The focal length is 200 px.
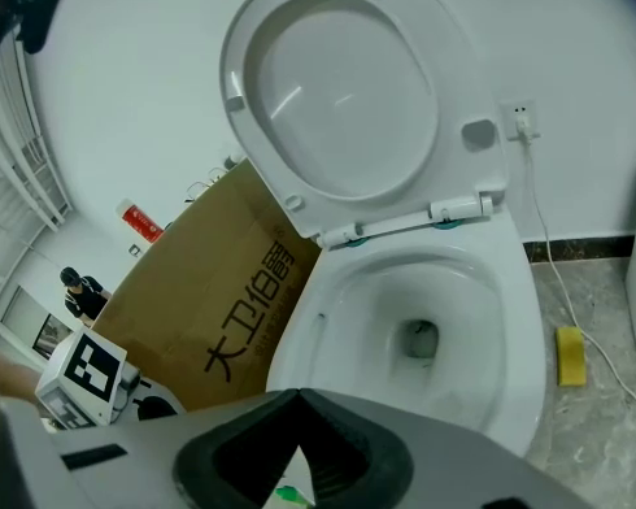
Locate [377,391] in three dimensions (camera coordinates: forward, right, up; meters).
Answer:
(0.300, 0.115, -0.248)

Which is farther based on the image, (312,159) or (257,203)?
(257,203)

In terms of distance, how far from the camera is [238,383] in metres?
0.326

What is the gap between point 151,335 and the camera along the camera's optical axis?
23.4 cm

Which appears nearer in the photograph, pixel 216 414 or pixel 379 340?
pixel 216 414

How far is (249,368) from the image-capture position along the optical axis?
1.163ft

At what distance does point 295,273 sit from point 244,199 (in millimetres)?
221

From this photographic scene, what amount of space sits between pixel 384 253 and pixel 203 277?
1.095 ft

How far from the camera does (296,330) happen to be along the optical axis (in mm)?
311

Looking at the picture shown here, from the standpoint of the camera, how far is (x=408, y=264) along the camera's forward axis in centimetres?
34.3

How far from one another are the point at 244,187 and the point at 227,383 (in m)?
0.430

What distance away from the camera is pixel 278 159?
0.318 meters

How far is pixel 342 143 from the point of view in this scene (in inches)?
11.01

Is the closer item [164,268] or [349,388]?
[164,268]

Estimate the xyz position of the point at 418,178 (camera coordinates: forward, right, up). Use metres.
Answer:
(0.251, 0.136, 0.106)

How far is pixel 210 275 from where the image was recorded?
0.342 meters

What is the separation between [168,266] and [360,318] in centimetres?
37.9
